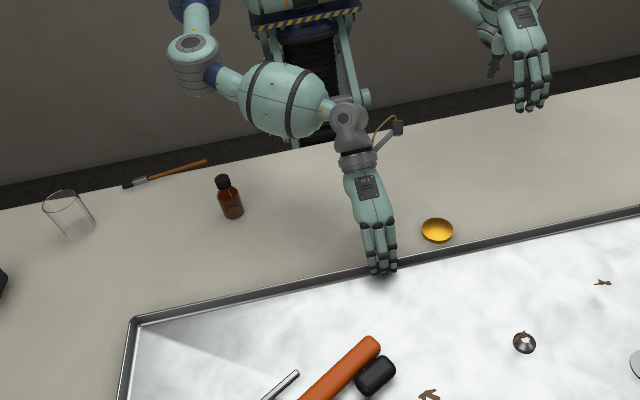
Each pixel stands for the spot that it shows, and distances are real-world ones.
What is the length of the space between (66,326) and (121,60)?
1.603 metres

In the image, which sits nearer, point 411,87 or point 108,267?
point 108,267

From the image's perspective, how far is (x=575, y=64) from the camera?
2.444 m

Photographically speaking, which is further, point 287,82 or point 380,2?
point 380,2

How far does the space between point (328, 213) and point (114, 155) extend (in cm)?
188.7

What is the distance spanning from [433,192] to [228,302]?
44.8cm

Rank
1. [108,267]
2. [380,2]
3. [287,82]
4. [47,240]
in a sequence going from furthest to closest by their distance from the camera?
[380,2]
[47,240]
[108,267]
[287,82]

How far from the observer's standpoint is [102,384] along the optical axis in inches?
25.47

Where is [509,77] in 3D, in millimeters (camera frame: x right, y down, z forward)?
(1087, -703, 2425)

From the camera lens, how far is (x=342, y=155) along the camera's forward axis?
690mm

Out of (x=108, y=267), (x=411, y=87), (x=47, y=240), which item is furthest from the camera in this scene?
(x=411, y=87)

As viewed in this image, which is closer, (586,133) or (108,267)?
(108,267)

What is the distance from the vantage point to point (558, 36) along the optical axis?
2300mm

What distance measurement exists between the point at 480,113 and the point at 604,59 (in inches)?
79.08

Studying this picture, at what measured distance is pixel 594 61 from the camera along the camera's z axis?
2.453m

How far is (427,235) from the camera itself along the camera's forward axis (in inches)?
30.01

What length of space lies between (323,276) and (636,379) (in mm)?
449

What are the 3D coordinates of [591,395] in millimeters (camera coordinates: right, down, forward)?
(352, 253, 547)

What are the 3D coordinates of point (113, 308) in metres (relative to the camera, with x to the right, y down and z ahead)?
(-0.364, 0.191, 0.745)

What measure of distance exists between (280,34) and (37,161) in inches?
72.50

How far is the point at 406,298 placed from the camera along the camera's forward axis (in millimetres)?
681

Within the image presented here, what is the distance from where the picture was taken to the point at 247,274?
2.499ft

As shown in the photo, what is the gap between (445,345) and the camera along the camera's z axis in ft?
2.028
